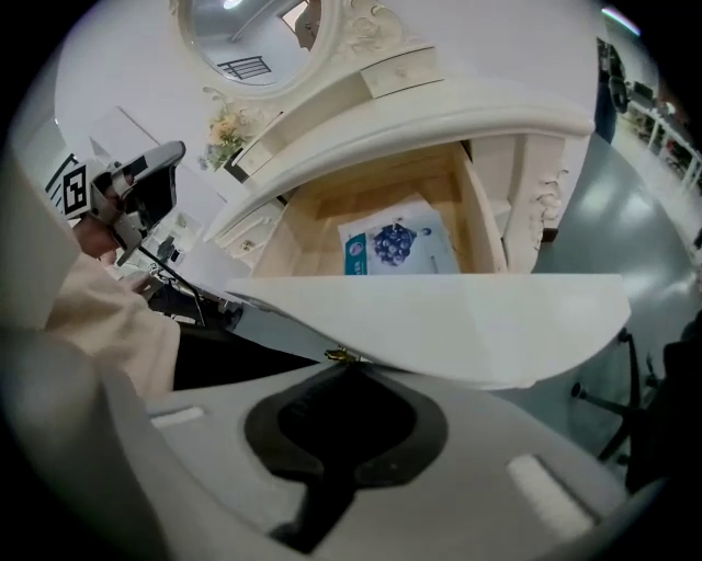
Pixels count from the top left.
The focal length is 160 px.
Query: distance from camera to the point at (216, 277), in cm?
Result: 99.0 centimeters.
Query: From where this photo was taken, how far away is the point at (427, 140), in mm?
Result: 130 millimeters.
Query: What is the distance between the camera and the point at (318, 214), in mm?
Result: 365 millimeters.
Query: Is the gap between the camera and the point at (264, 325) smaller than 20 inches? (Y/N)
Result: N.
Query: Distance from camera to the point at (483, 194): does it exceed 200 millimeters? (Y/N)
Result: N.
